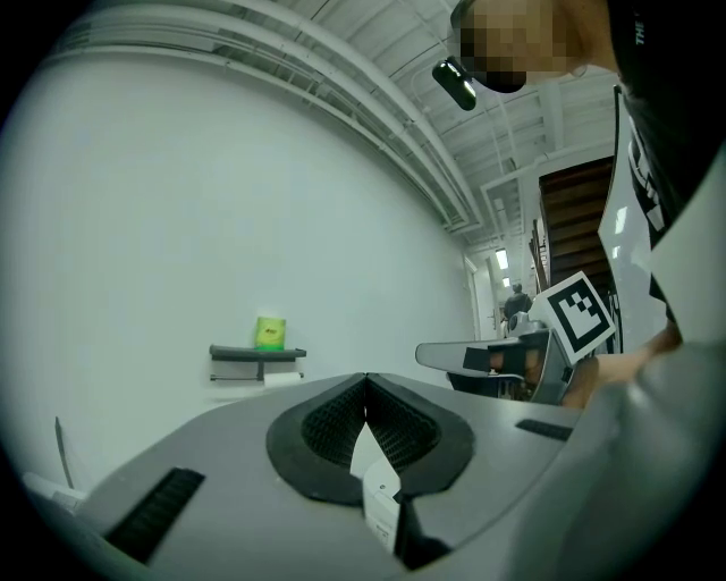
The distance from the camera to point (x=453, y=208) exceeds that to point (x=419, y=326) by 80 cm.
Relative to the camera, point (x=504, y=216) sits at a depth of 201 cm.
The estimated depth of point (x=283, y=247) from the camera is 64 cm.
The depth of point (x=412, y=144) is 113 cm.
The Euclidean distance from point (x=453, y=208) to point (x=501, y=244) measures 167 cm.
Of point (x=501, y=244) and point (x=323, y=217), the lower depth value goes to point (x=323, y=217).
